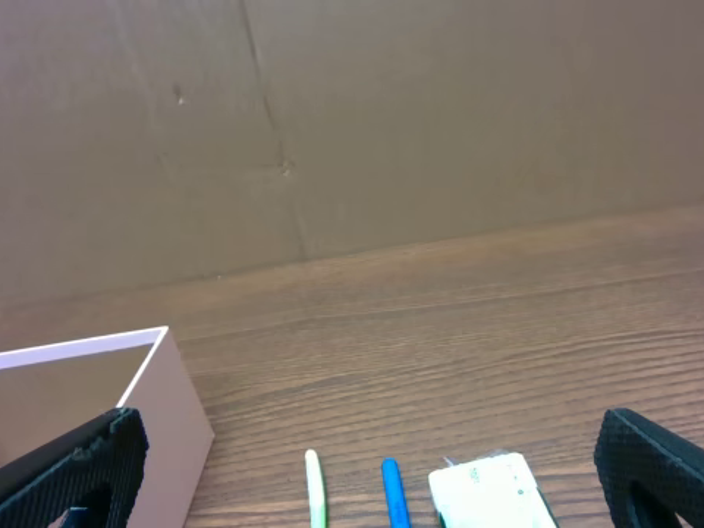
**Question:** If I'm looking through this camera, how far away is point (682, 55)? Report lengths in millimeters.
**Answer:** I'd say 530 mm.

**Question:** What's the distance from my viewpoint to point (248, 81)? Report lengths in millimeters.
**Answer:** The depth is 553 mm.

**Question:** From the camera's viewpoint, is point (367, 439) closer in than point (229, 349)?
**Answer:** yes

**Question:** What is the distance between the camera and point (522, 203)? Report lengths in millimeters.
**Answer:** About 611 mm from the camera.

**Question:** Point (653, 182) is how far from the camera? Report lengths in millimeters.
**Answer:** About 595 mm from the camera.

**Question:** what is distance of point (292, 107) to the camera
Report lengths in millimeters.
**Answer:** Approximately 565 mm.

